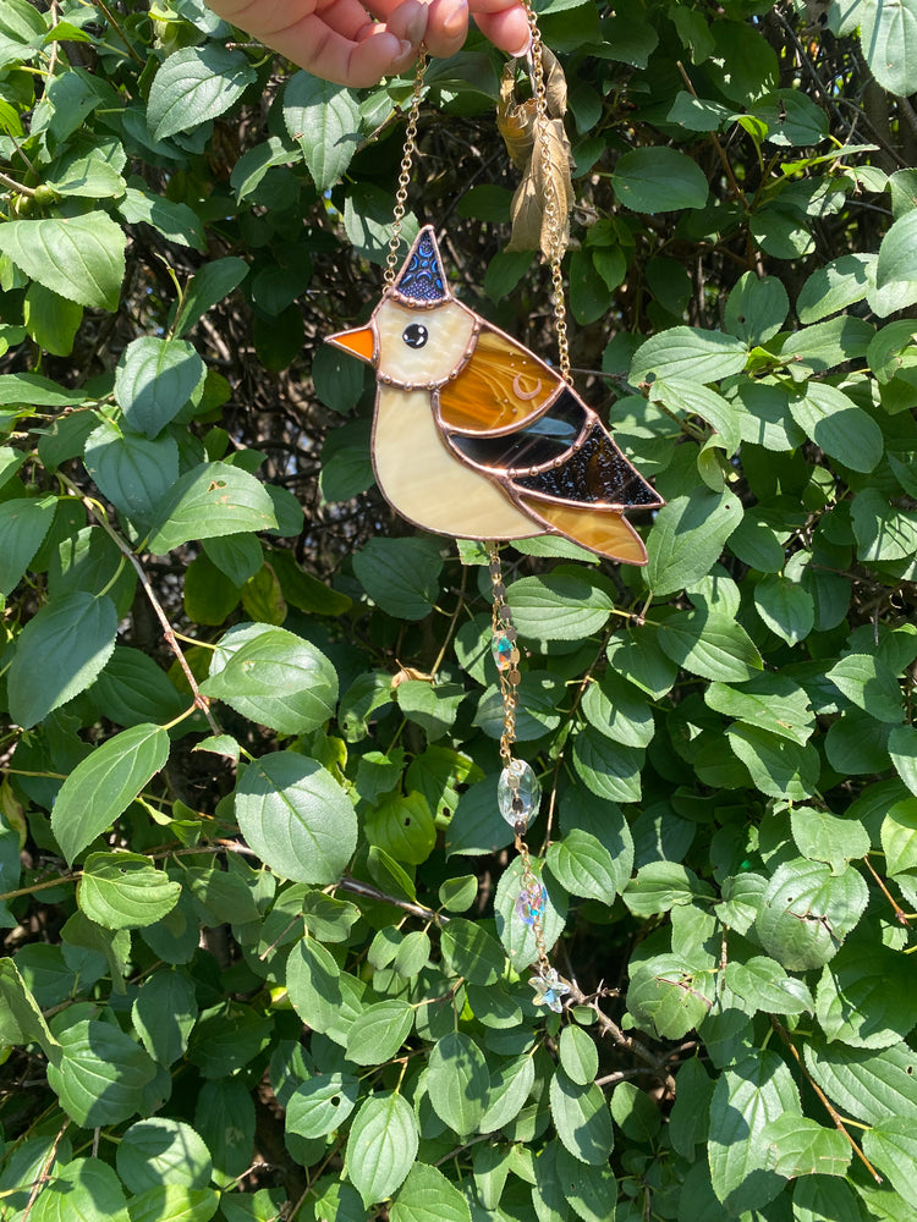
**Estimate which is larger: the green leaf at column 748, row 1129 or the gold chain at column 508, row 741. Reply in plain English.**
Probably the gold chain.

**Let's figure out how wide the stem at column 152, row 598 is. Reply in plain English.**
The stem at column 152, row 598: about 0.3 centimetres.

**What distance separates the stem at column 152, row 598 from the hanging chain loop at column 405, row 170? Reply in plain English.**
Just about 17.5 centimetres.

**Tell me the width of the green leaf at column 748, row 1129 in the real world. Reply in plain English.**
I'd put it at 3.2 centimetres.

**What's the physical length of the wizard hat at column 423, row 273? Reply in plain English.**
2.7 centimetres end to end.

